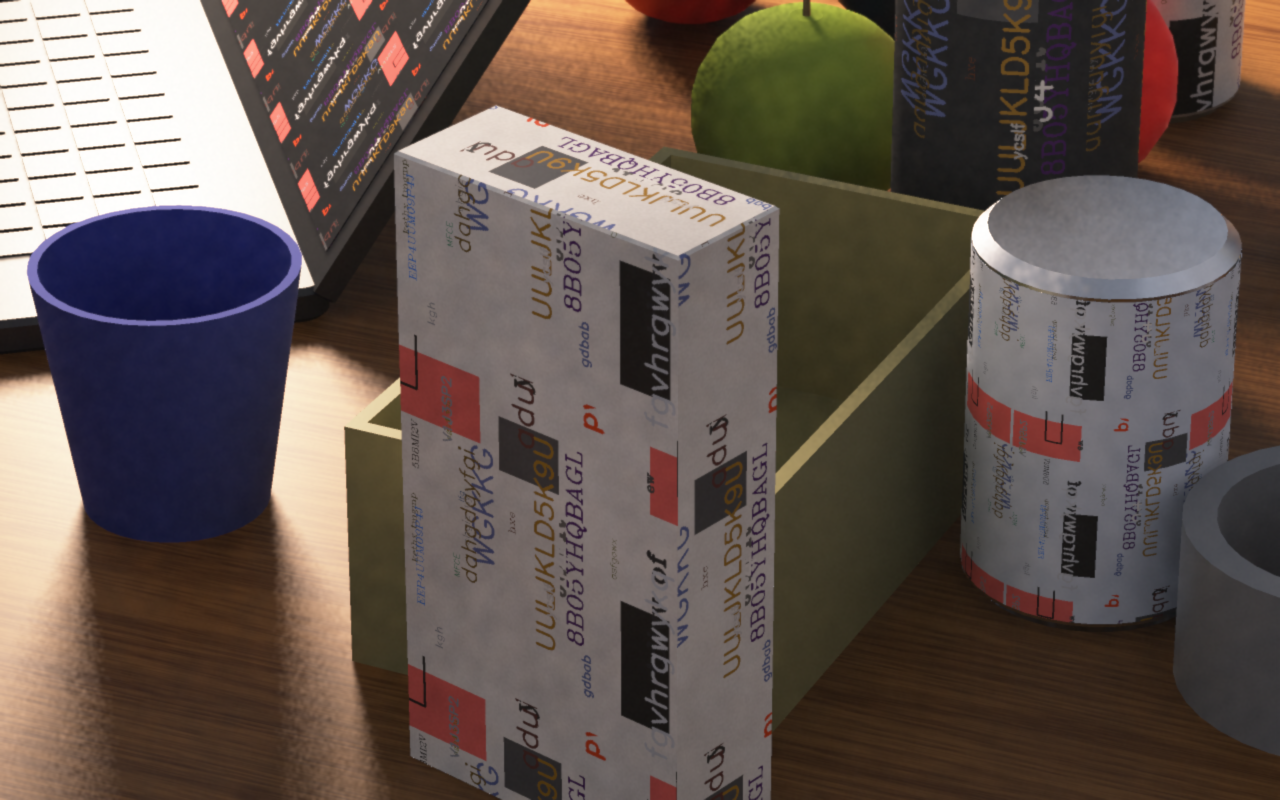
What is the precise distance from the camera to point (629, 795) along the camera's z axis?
1193mm

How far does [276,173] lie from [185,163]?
34mm

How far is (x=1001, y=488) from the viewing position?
4.248 ft

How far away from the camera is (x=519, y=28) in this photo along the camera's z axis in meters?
1.683

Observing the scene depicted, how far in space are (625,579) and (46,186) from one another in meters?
0.432

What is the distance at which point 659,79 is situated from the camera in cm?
164.3

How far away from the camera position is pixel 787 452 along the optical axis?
4.570 ft

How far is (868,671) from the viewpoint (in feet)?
4.223

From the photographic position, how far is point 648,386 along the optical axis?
1134mm

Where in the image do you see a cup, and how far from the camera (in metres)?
(169,385), 1.318 metres

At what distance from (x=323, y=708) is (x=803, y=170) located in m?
0.313

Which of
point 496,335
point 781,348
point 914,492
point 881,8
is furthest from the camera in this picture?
point 881,8

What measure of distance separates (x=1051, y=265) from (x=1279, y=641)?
11.9 centimetres

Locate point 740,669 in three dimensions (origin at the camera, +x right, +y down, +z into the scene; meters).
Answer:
(0.026, 0.068, 1.186)

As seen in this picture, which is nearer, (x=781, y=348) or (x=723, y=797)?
(x=723, y=797)

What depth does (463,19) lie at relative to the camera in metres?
1.458

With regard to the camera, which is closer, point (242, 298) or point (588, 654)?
point (588, 654)

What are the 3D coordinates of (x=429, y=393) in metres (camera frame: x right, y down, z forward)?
(-0.054, -0.002, 1.189)
